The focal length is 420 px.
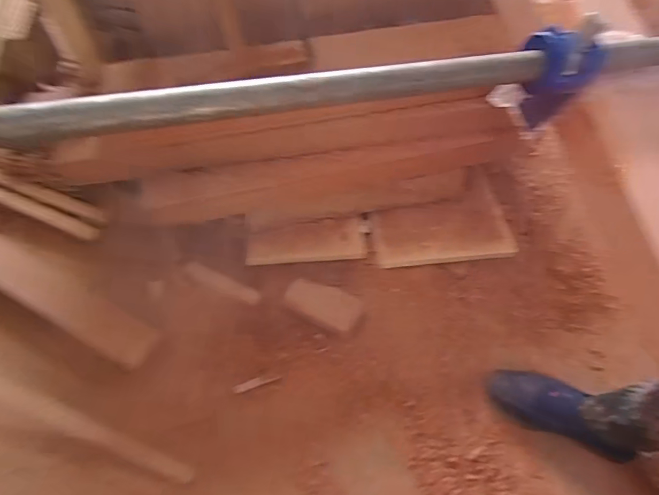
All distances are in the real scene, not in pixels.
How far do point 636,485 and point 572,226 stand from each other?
0.537 metres

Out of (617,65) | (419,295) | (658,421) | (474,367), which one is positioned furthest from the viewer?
(419,295)

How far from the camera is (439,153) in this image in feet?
2.863

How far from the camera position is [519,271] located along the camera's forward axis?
0.919 meters

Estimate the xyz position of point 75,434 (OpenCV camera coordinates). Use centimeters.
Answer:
(-44.9, 32.9, 74.9)

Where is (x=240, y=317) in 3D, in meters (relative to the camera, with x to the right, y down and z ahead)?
(-0.183, 0.144, 0.870)

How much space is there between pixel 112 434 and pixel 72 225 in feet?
1.521

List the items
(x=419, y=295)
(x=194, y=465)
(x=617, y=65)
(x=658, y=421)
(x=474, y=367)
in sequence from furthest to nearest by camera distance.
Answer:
(x=419, y=295) → (x=474, y=367) → (x=194, y=465) → (x=658, y=421) → (x=617, y=65)

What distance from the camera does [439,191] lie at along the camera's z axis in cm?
94.7

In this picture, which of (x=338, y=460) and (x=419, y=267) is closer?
(x=338, y=460)

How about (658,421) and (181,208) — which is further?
(181,208)

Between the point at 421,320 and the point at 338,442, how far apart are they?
28.3cm

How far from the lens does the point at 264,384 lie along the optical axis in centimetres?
80.6

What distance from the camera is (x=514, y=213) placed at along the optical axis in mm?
1008

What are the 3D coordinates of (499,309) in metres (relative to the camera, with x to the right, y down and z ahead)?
(0.353, 0.129, 0.879)

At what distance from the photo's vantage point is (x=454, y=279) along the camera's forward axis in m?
0.905

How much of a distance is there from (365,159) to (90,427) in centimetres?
70.8

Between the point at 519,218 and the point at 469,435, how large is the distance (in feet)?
1.694

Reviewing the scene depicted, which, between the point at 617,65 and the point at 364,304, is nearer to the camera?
the point at 617,65

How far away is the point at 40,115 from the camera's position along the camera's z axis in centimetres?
27.7

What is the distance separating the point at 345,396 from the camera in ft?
2.612

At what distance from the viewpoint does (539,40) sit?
1.216 ft

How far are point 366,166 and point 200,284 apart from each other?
42.7 cm
